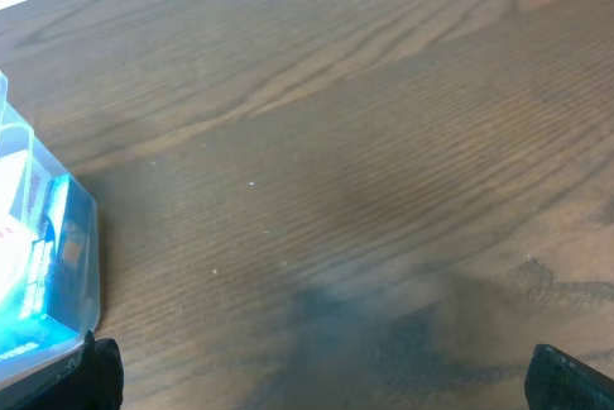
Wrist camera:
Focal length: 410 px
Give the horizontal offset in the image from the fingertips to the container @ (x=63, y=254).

Approximately 142 millimetres to the left.

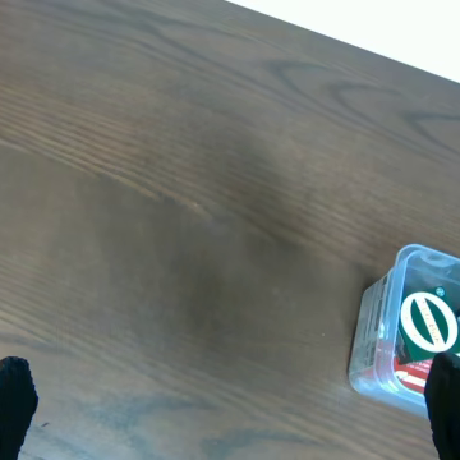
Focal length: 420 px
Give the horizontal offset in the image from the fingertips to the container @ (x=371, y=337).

Approximately 137 millimetres to the right.

